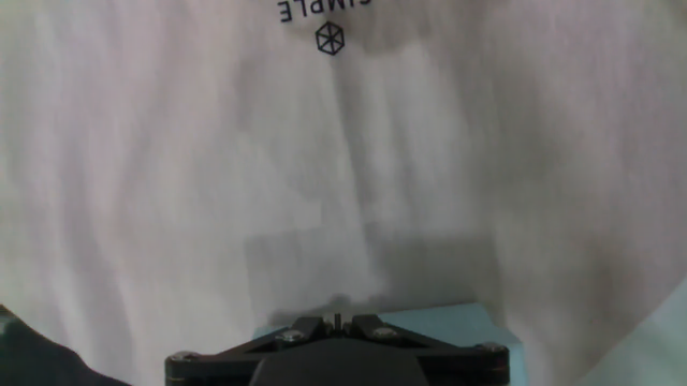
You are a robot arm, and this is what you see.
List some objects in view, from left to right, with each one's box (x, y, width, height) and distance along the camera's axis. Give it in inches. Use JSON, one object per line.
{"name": "white fabric bag", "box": [0, 0, 687, 386], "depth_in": 11.7}
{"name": "black fabric", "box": [0, 318, 127, 68], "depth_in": 12.6}

